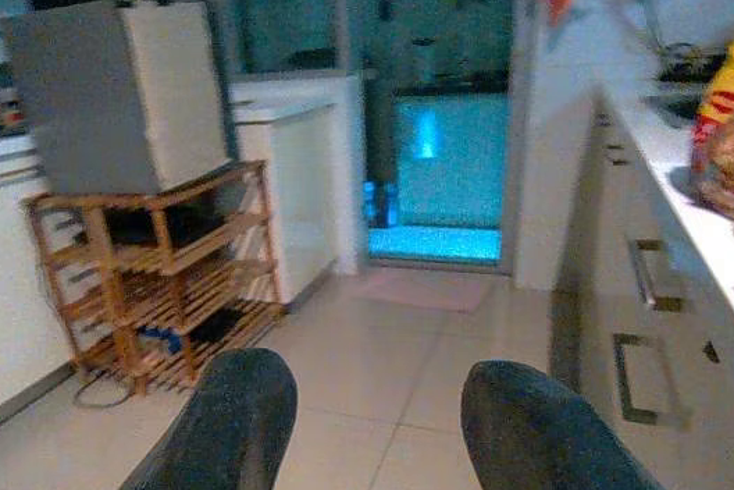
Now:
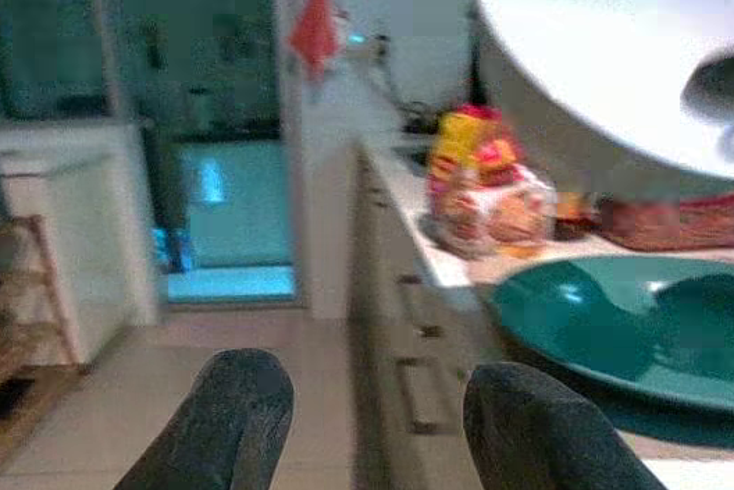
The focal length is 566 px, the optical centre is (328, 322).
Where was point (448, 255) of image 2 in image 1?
[711, 214]
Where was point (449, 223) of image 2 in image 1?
[720, 174]
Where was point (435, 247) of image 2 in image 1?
[694, 205]
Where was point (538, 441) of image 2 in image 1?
on the gripper
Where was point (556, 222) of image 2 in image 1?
out of view
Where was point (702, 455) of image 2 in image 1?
out of view
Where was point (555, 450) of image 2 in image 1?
on the gripper
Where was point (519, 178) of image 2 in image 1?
out of view
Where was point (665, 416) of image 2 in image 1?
out of view
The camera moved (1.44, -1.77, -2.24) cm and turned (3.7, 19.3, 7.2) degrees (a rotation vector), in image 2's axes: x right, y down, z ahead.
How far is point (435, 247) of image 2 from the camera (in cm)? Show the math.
Same point in image 1: (694, 205)
Lens distortion: small
Without the rotation = (694, 205) rotated by (-3.7, -19.3, -7.2) degrees = (450, 228)
Parallax in y = 228 - 247 = -19 px
Pixels from centre = 228 - 322 = -94 px
Depth = (focal length × move down - pixels from centre × move ahead) / parallax = (566 × (-1.77) - (-94) × (-2.24)) / (-19) = (-1001.82 - 210.56) / (-19) = -1212.38 / (-19) = 63.8 cm
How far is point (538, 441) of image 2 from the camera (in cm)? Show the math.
Same point in image 1: it moves with the camera, so can't triangulate
Depth ≈ 7.4 cm
